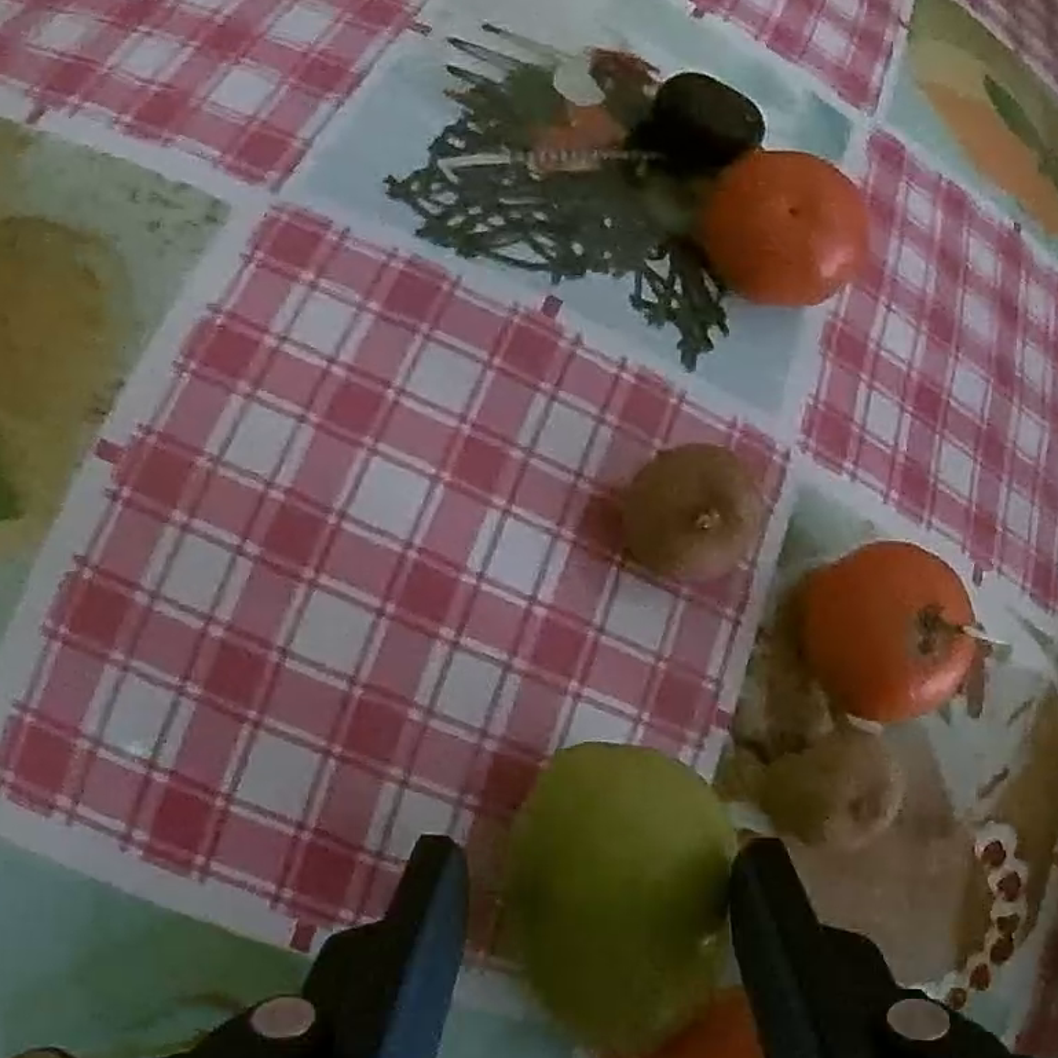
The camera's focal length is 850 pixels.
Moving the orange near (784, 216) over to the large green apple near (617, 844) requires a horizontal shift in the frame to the left.
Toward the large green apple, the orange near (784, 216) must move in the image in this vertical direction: down.
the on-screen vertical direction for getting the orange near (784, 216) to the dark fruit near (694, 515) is down
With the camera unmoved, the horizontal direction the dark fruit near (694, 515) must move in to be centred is left.
